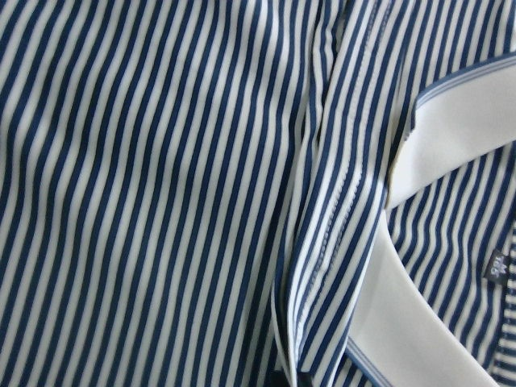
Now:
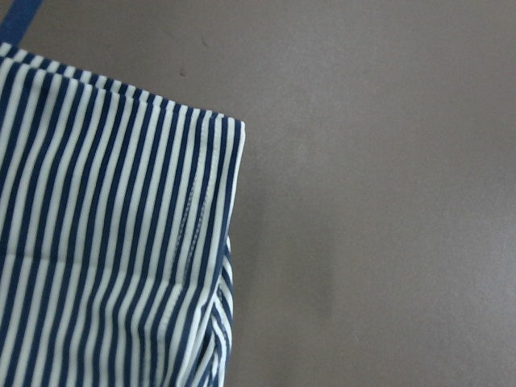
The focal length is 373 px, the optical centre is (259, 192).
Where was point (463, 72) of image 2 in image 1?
out of view
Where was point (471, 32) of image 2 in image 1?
out of view
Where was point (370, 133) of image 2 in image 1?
out of view
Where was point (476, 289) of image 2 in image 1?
out of view
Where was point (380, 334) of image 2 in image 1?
out of view
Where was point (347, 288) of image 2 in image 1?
out of view
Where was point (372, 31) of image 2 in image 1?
out of view
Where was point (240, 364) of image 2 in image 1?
out of view
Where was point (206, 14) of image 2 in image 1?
out of view
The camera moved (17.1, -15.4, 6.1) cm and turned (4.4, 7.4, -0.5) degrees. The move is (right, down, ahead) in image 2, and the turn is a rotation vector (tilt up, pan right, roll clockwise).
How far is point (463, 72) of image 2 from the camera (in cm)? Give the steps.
Match in image 1: out of view, so can't triangulate
Depth ≈ 25.0 cm
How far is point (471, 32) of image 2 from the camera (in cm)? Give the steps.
Match in image 1: out of view, so can't triangulate
Depth ≈ 25.8 cm
